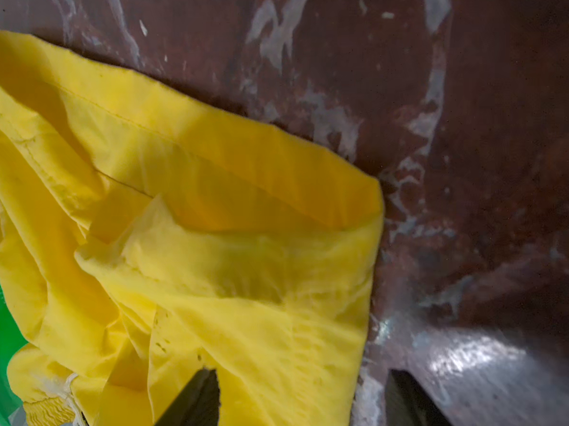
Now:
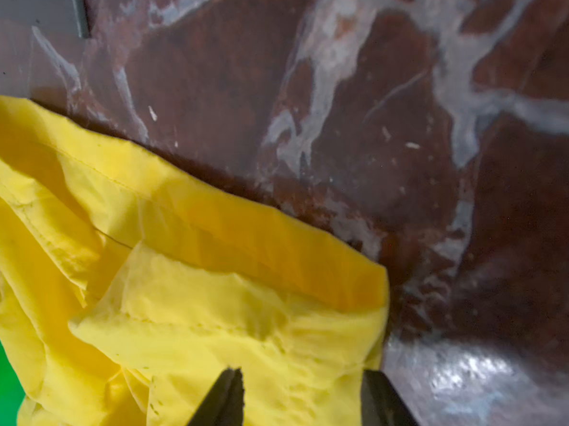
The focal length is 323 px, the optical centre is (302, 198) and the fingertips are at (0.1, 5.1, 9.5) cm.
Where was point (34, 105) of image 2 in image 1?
[37, 39]
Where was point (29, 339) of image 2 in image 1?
[30, 280]
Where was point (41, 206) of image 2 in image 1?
[44, 140]
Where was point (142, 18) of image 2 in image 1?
out of view
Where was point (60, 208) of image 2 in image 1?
[62, 145]
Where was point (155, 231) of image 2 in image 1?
[155, 166]
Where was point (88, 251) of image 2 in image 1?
[89, 190]
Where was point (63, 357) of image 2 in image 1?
[63, 296]
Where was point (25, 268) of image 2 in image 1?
[27, 205]
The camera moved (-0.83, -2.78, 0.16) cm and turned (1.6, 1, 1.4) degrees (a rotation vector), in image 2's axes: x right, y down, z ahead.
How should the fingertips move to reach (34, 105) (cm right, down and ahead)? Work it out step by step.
In image 1: (37, 39)
Lens distortion: small
Without the rotation = (37, 39) rotated by (-1.6, -1, -1.4) degrees = (27, 54)
Shift in y = 54 - 105 = -51 px
Pixels from centre = 54 - 198 = -144 px
Depth = (focal length * move down - pixels from centre * move ahead) / shift = (323 * (-2.78) - (-144) * 0.16) / (-51) = (-897.94 - (-23.04)) / (-51) = -874.9 / (-51) = 17.2 cm
Right of the camera: about -14.3 cm
Down from the camera: about -4.6 cm
Offset = (right, down, depth) - fingertips = (-14.3, -4.6, 17.2) - (0.1, 5.1, 9.5) = (-14.4, -9.7, 7.7) cm
Would closing now pinch that exact spot? no
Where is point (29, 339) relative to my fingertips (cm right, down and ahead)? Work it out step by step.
In image 1: (30, 280)
Lens distortion: small, but non-square pixels can throw off triangulation
Depth by eye: about 24.1 cm
Right of the camera: about -20.4 cm
Down from the camera: about 9.8 cm
Offset = (right, down, depth) - fingertips = (-20.4, 9.8, 24.1) - (0.1, 5.1, 9.5) = (-20.5, 4.7, 14.6) cm
Would closing now pinch that exact spot? no
